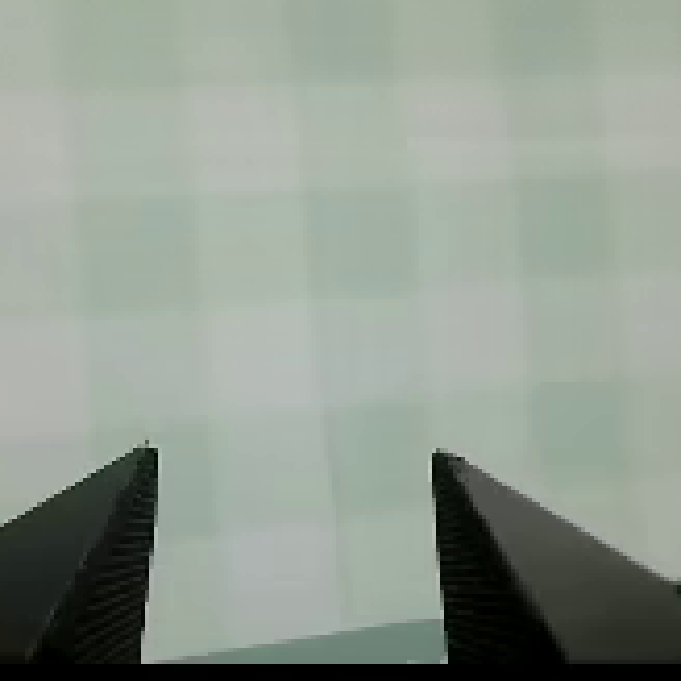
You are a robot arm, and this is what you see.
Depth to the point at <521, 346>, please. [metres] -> 0.37
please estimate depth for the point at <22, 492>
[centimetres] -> 32
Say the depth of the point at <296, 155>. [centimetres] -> 35
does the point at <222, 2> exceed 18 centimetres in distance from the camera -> yes
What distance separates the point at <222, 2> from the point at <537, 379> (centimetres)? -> 18
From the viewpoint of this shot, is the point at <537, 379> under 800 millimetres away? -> yes
